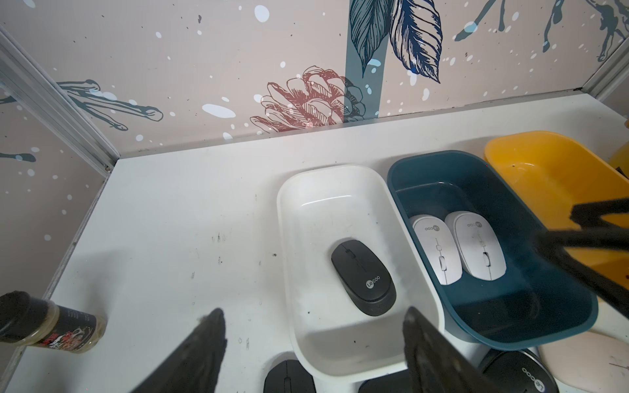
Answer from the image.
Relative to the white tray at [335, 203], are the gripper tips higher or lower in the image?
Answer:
Lower
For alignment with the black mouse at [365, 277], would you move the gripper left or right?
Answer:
Right
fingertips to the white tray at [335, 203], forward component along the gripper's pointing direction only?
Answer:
~0.272 meters
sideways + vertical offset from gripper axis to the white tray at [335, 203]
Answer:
Right by 0.039 meters, down by 0.102 meters
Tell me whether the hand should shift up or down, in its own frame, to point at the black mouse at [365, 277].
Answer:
Down
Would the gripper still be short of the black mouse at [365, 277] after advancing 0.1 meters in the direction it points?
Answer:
Yes
